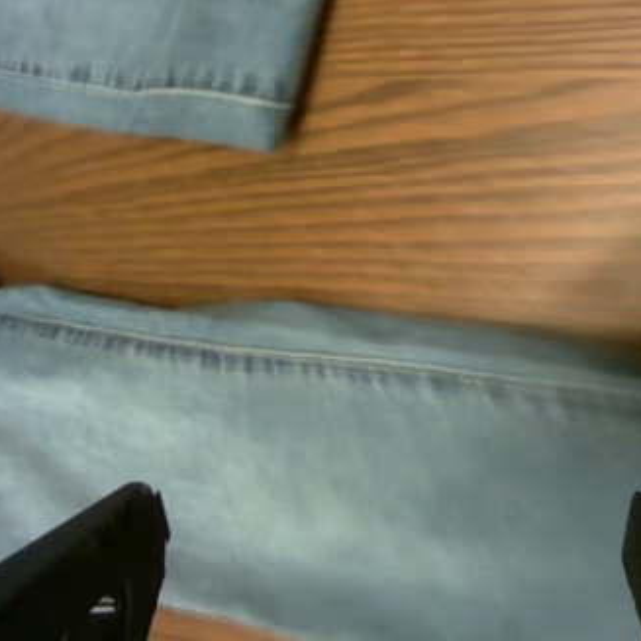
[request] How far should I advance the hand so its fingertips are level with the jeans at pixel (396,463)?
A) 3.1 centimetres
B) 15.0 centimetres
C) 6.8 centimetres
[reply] B
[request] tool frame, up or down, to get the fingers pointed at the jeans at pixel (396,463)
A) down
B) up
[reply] A
